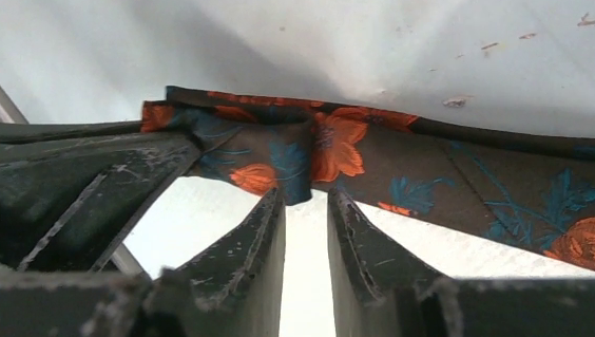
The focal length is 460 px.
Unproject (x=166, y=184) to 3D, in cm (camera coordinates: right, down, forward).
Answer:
(-5.5, 0.6, 19.2)

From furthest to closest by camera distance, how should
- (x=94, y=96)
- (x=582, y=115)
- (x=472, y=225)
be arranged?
1. (x=94, y=96)
2. (x=472, y=225)
3. (x=582, y=115)

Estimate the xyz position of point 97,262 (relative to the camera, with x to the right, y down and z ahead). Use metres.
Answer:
(-0.081, 0.038, 0.187)

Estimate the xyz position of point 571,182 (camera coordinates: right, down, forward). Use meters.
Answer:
(0.080, 0.004, 0.130)

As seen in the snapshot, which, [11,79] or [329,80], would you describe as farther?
[11,79]

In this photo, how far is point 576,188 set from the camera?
0.13 m

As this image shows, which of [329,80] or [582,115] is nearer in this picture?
[582,115]

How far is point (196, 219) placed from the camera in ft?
0.87

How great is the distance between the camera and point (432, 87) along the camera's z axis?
0.16 m

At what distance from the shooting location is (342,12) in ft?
0.54

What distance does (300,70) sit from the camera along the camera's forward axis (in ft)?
0.60

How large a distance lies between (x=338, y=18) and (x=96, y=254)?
0.13 meters

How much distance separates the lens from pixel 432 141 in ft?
0.51

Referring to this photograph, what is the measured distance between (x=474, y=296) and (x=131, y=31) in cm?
23.6

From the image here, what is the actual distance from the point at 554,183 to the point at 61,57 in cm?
27.7

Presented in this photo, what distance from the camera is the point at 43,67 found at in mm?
296

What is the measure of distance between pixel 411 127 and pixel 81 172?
0.412 ft

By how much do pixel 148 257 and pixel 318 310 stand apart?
0.14 m

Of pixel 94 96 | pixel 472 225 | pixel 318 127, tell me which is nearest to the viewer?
pixel 472 225

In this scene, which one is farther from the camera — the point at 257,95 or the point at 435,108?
the point at 257,95

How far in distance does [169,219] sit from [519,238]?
0.20m

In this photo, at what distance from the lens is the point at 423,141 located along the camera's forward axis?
0.15 meters

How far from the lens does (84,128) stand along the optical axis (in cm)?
18.4
